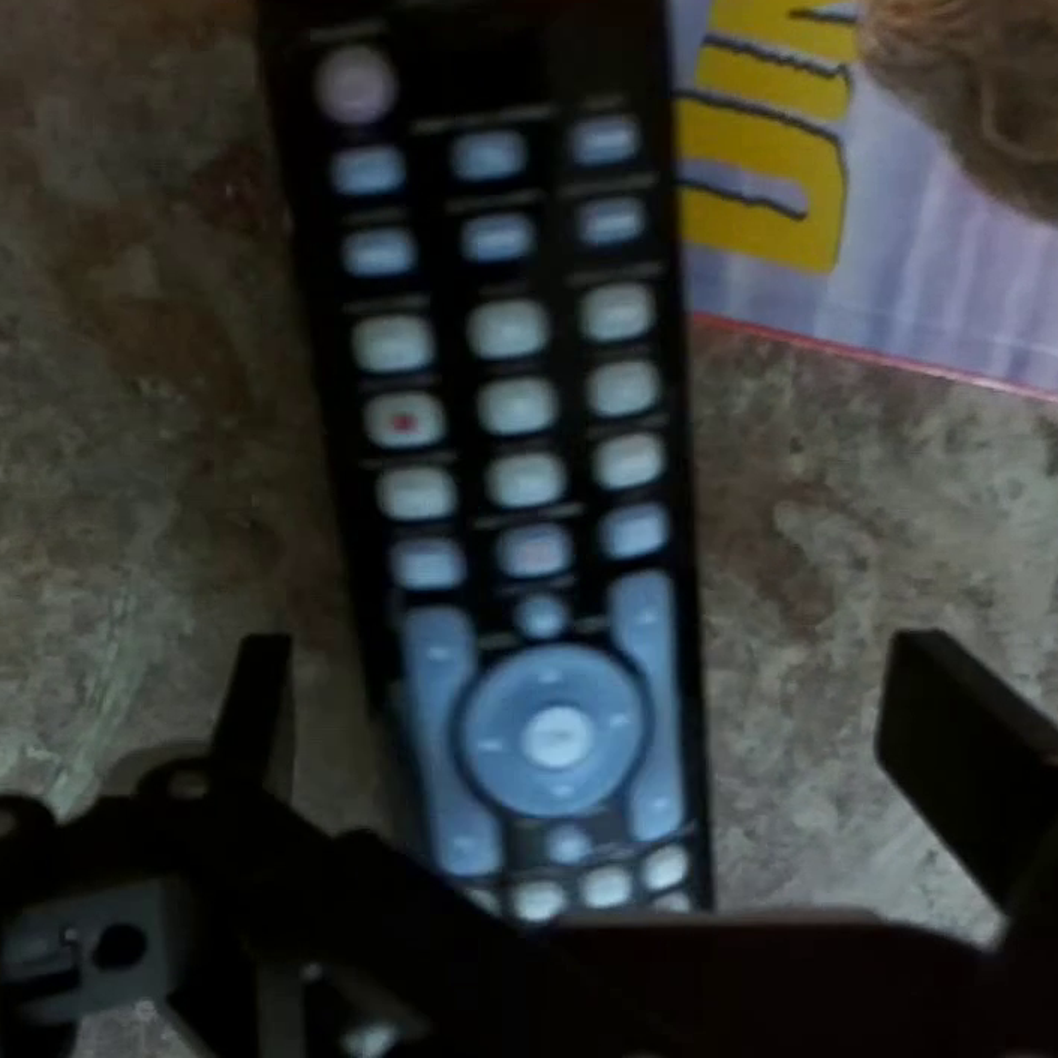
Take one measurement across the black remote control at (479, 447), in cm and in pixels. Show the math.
Physical span ≈ 4.5 cm
Edges: (326, 454), (690, 439)
Apparent span = √((690 - 326)² + (454 - 439)²) = 364 px
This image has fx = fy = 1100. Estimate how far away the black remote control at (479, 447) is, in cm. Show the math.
Depth = focal length · physical span / apparent span = 1100 · 4.5 / 364 = 13.6 cm
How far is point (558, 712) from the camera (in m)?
0.143
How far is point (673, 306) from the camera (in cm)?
13.2
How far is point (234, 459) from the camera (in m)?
0.165
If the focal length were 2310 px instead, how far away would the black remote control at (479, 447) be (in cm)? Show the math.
Depth = focal length · physical span / apparent span = 2310 · 4.5 / 364 = 28.6 cm
